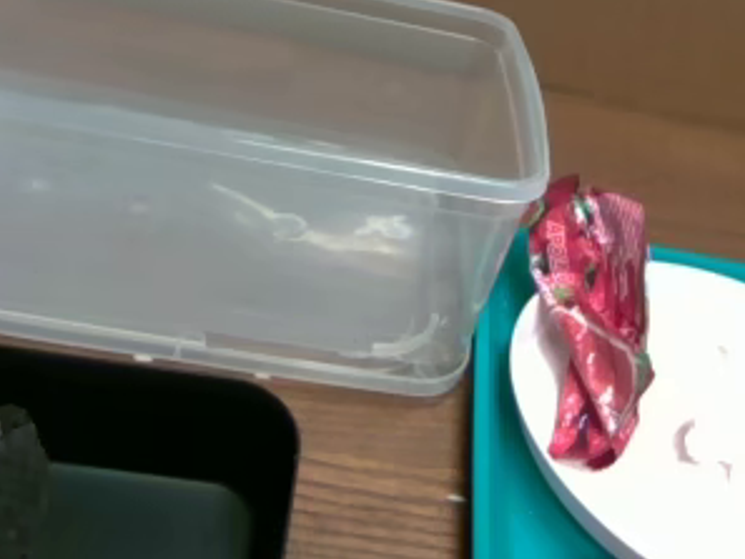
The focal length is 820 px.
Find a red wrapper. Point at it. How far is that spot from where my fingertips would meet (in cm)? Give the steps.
Where the fingertips would meet: pixel (427, 453), depth ≈ 9.5 cm
Red wrapper: pixel (588, 224), depth ≈ 36.6 cm
Ahead = object depth − fingertip depth = 36.6 − 9.5 = 27.1 cm
Right of the fingertips ≈ 6.9 cm
Down from the fingertips ≈ -0.7 cm
Straight-line distance = √(ahead² + right² + down²) = √(27.1² + 6.9² + (-0.7)²) = 28.0 cm
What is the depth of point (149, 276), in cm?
30.4
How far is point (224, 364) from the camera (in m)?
0.318
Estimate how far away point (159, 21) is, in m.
0.429
